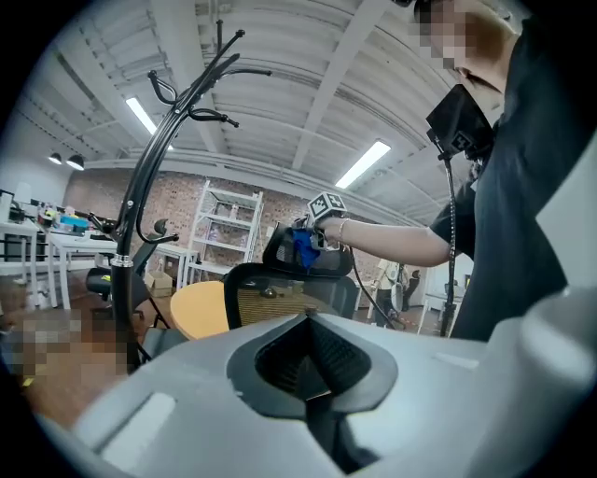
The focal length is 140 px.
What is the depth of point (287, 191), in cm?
307.5
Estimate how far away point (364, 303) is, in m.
3.444
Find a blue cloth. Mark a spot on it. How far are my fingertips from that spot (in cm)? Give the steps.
Where the fingertips would meet: at (313, 307), depth ≈ 11.0 cm
Blue cloth: at (301, 236), depth ≈ 45.5 cm
Forward = object depth - fingertip depth = 45.5 - 11.0 = 34.5 cm
Right of the fingertips ≈ -1.5 cm
Down from the fingertips ≈ -7.3 cm
Total distance = sqrt(forward^2 + right^2 + down^2) = sqrt(34.5^2 + (-1.5)^2 + (-7.3)^2) = 35.3 cm
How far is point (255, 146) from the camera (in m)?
2.451
